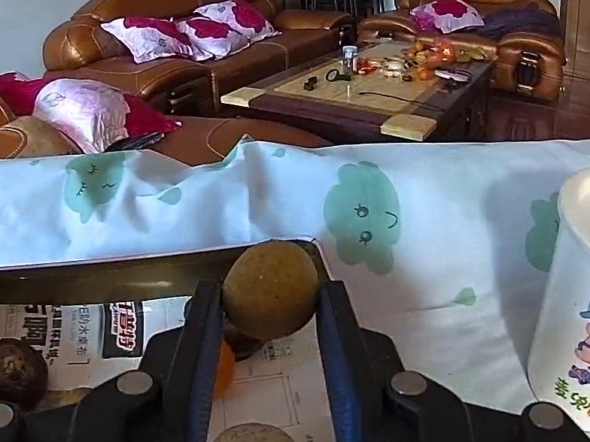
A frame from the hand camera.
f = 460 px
From the image, the width of the yellow-brown round fruit near (270, 287) is estimated at 2.4 centimetres.
The yellow-brown round fruit near (270, 287) is at a depth of 11.2 centimetres.
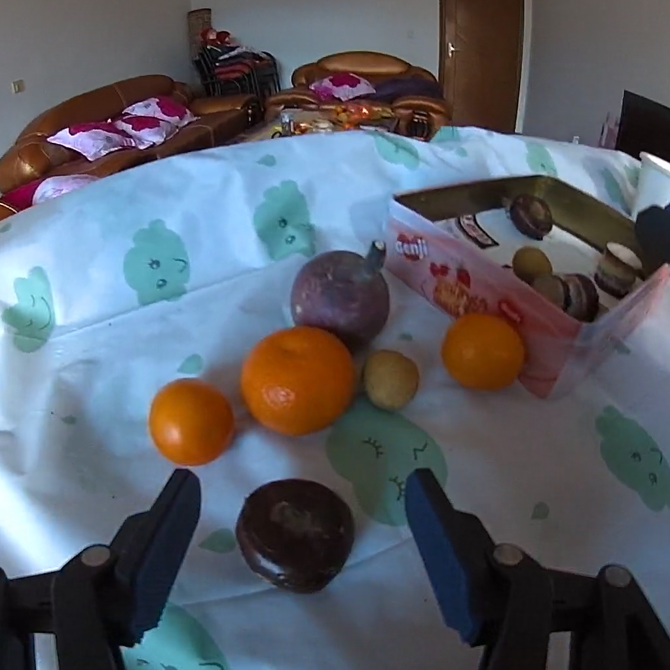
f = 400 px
From the image, the width of the small yellow-brown round fruit near (391, 374) is estimated at 2.4 centimetres.
The small yellow-brown round fruit near (391, 374) is at a depth of 16.5 centimetres.
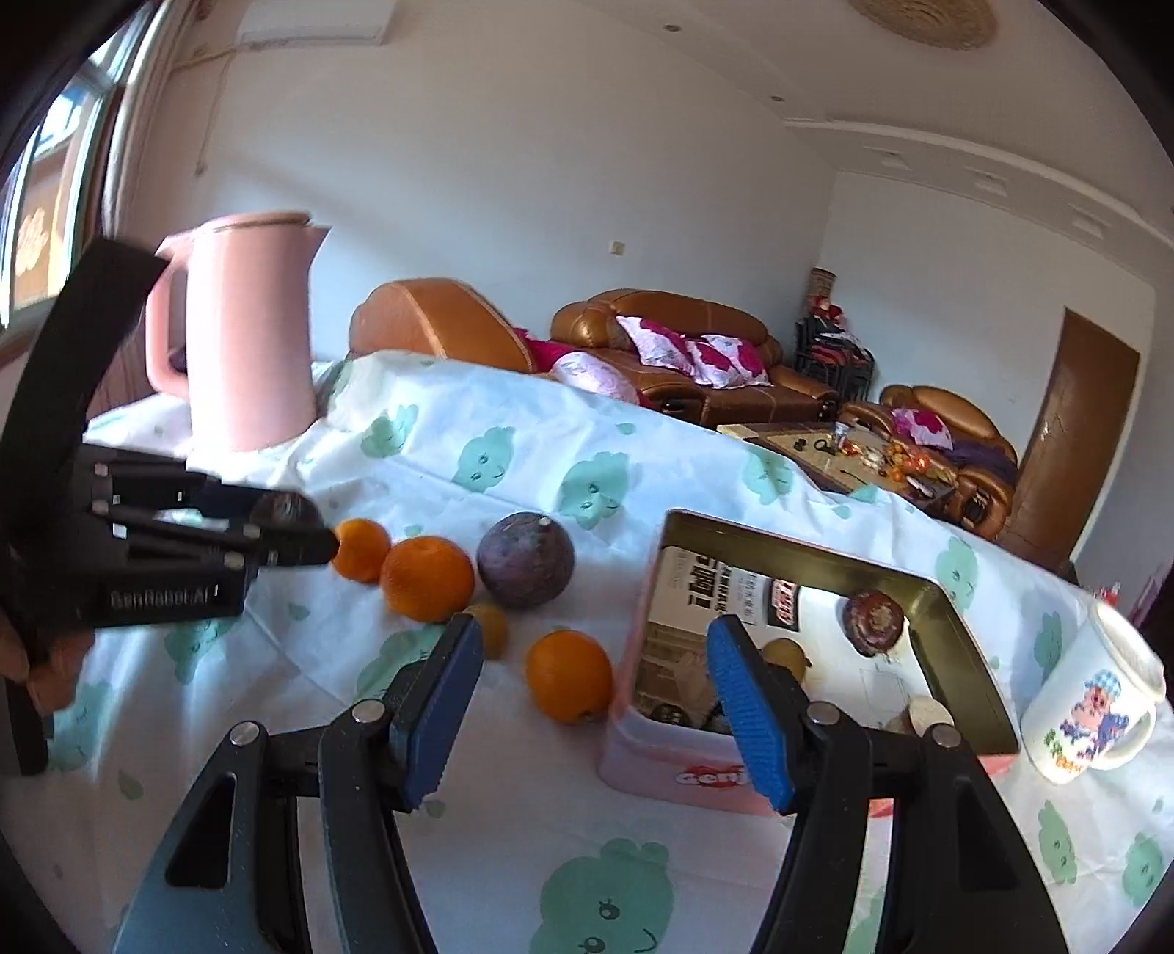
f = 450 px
From the image, the width of the brown fruit near (523, 555) is estimated at 4.8 centimetres.
The brown fruit near (523, 555) is at a depth of 21.1 centimetres.
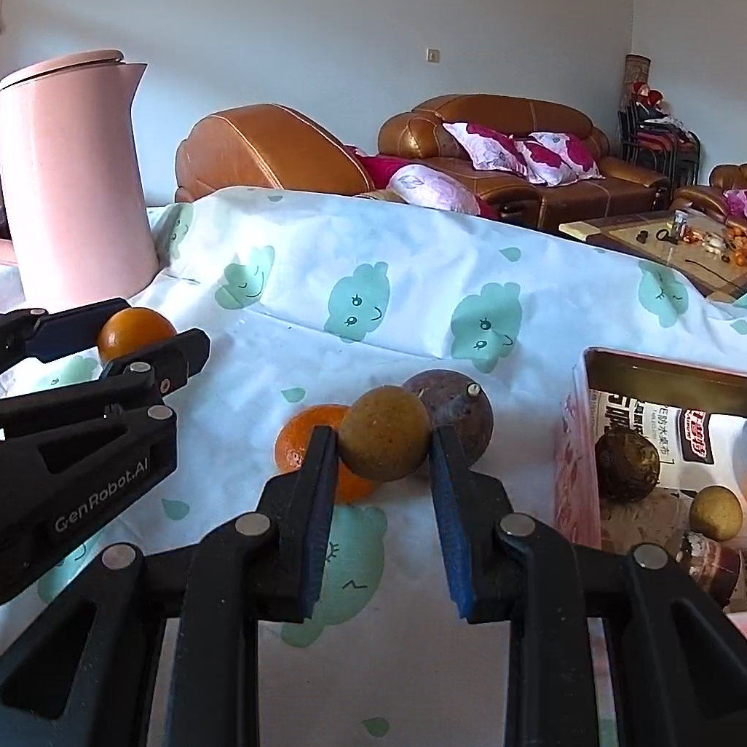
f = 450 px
The pink jug is at a depth of 28.4 centimetres.
